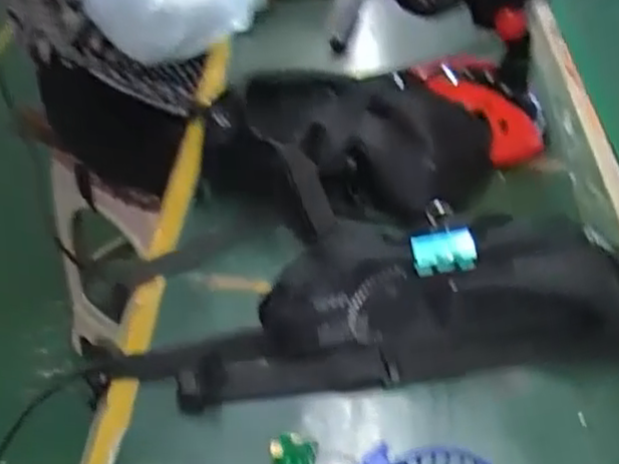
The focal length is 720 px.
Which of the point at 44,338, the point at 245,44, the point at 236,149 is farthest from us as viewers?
the point at 44,338

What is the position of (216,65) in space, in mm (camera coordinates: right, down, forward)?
(-110, -199, 960)

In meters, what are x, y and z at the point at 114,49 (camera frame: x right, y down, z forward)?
(-0.232, -0.214, 0.964)

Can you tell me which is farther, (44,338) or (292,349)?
(44,338)

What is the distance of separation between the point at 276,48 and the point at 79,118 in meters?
0.312

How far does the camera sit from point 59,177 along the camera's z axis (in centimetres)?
123.8

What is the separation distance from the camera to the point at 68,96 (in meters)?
1.045

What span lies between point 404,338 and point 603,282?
15.0 cm

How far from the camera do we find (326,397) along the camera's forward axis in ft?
1.617

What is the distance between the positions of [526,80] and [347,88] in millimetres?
195

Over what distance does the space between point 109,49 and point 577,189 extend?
59.2 cm

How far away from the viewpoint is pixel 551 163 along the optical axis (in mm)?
723

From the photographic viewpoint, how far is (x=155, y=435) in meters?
0.474

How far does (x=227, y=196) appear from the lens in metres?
0.702

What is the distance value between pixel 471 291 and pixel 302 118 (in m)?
0.249

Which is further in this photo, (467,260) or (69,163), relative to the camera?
(69,163)

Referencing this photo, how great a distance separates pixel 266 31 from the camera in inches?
36.26

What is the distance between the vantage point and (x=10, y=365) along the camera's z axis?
1.661m

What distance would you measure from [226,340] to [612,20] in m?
1.004

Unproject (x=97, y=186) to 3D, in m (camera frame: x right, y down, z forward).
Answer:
(-0.317, -0.059, 1.165)

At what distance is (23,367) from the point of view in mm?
1631

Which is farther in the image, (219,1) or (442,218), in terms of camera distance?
(219,1)

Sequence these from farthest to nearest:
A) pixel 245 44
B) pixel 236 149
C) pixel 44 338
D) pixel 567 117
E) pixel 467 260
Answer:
pixel 44 338 > pixel 245 44 > pixel 567 117 > pixel 236 149 > pixel 467 260
